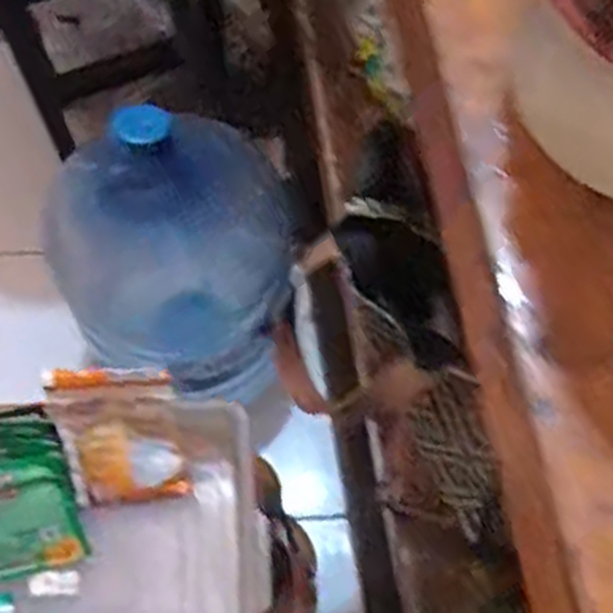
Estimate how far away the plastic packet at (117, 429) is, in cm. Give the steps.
Endpoints: (43, 376), (190, 491)
Actual size ≈ 12.2 cm
Size in the image = √((190 − 43)² + (491 − 376)²) = 187 px
Focal length ≈ 930 px
Depth = focal length × actual size ÷ size in the image = 930 × 12.2 ÷ 187 = 60.7 cm
